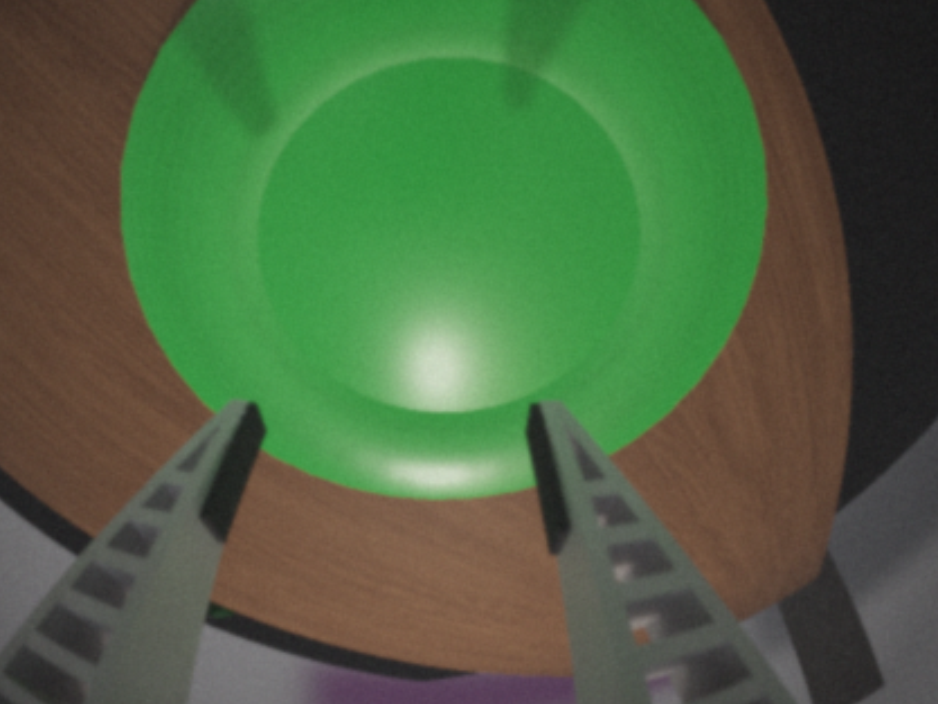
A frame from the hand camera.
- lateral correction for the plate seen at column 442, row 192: 1 cm right
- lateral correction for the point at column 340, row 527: 5 cm left
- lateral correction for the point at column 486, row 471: 3 cm right
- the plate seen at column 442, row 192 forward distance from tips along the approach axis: 6 cm
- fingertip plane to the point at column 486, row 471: 5 cm
